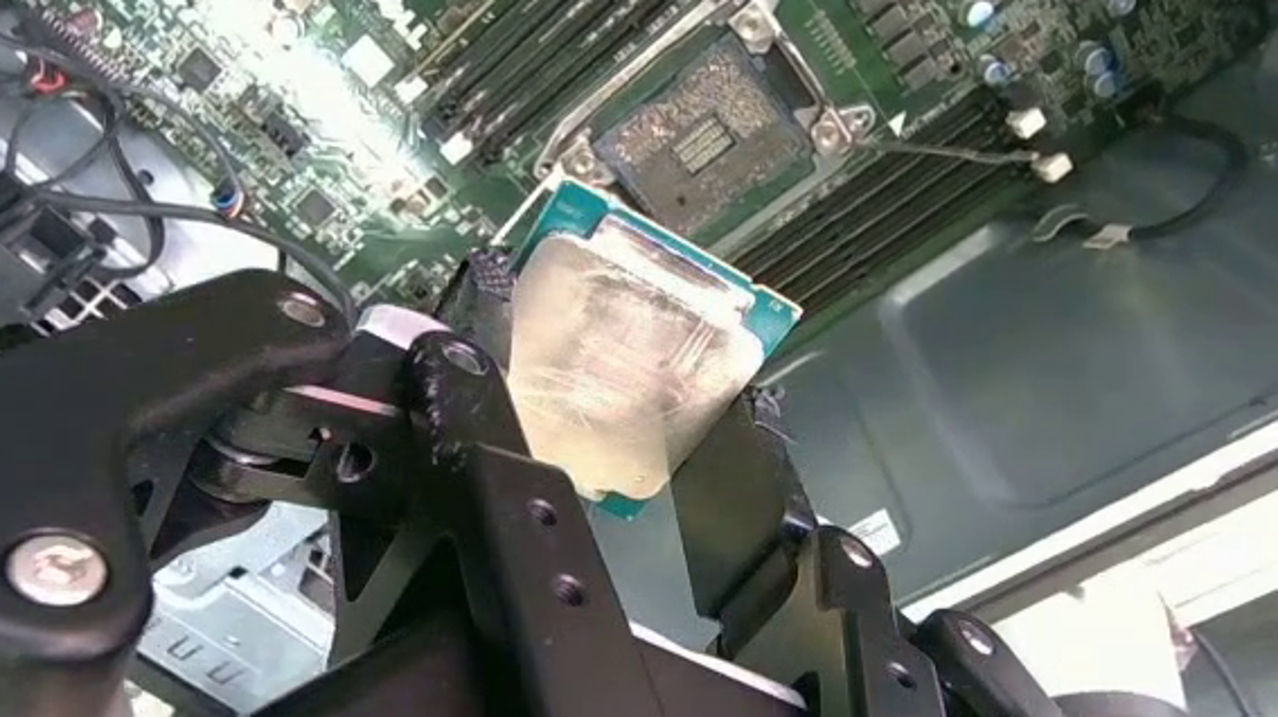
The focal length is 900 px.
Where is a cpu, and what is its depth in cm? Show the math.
Position in the image: (629, 366)
Edges: (511, 295), (717, 416)
Apparent size = sqrt((717 - 511)**2 + (416 - 295)**2) = 239 px
Real size ~ 4.1 cm
Distance = focal length * real size / apparent size = 900 * 4.1 / 239 = 15.4 cm
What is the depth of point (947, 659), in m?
0.108
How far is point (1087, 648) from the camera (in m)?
0.381
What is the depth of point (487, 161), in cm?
31.0
